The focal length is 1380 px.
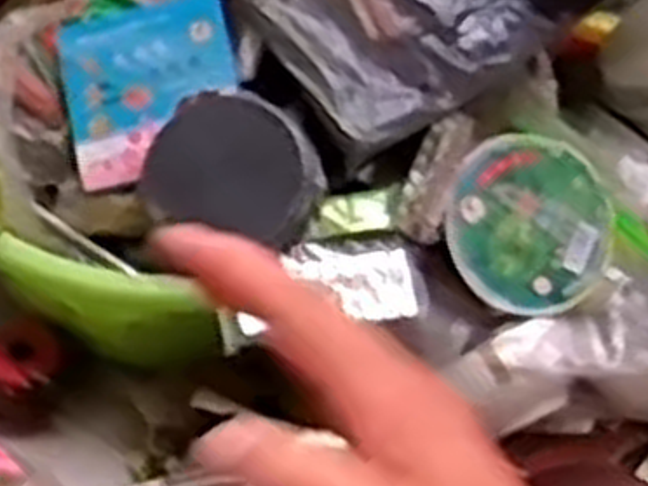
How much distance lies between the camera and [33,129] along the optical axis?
1.106 metres

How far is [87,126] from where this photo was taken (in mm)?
1093

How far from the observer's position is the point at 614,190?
112.0cm

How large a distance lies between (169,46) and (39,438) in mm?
348

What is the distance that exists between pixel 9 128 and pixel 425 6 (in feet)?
1.117

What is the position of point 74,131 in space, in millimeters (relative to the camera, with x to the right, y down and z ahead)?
(-202, -91, 1105)

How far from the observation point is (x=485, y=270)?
1.063 meters

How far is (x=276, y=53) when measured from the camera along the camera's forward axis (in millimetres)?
1064

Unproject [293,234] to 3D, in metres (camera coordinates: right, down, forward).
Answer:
(-0.024, -0.007, 1.060)

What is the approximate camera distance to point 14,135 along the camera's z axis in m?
1.108

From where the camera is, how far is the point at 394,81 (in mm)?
1061

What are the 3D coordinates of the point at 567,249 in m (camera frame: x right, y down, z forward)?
(0.183, 0.006, 1.088)

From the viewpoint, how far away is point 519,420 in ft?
3.509

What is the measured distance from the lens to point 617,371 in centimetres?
106.2

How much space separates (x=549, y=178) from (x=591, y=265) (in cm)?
7.4

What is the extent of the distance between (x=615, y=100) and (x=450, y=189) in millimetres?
185
